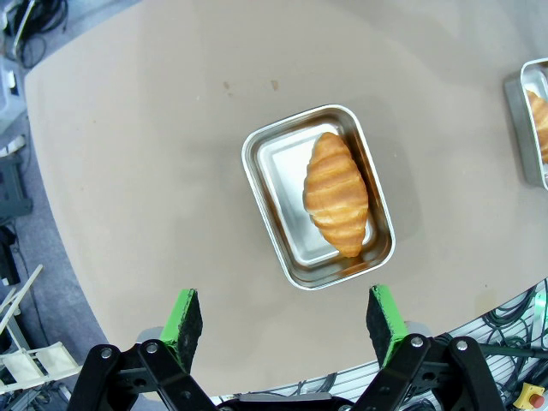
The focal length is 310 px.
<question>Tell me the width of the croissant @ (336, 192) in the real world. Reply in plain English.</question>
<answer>The croissant @ (336, 192) is roughly 70 mm across.</answer>
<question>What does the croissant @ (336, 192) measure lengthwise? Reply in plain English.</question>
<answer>Taking its longest dimension, the croissant @ (336, 192) measures about 127 mm.</answer>
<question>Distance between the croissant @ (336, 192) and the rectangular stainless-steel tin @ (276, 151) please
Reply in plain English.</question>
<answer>As the crow flies, the croissant @ (336, 192) to the rectangular stainless-steel tin @ (276, 151) is 88 mm.</answer>
